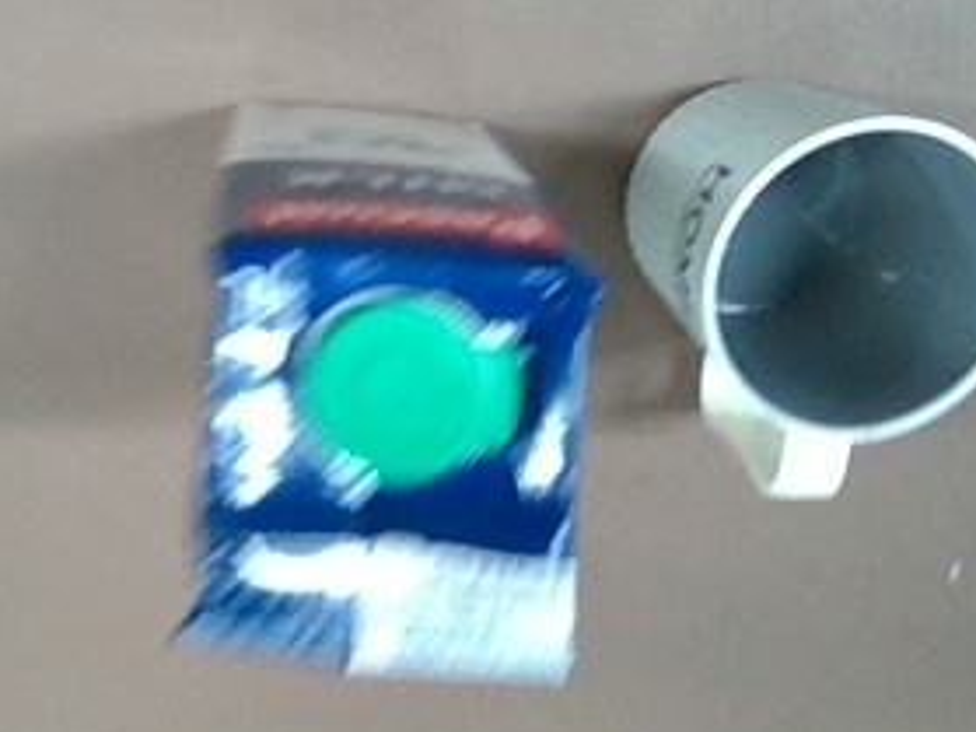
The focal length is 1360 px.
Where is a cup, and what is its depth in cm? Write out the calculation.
Pixel: (837, 246)
Endpoints: (710, 93), (940, 414)
Span in pixels = √((940 − 710)² + (414 − 93)²) = 395 px
True span ≈ 11.1 cm
Depth = focal length × true span ÷ span in pixels = 1360 × 11.1 ÷ 395 = 38.2 cm
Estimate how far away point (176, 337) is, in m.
0.430
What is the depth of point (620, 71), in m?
0.408
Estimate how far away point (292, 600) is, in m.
0.232
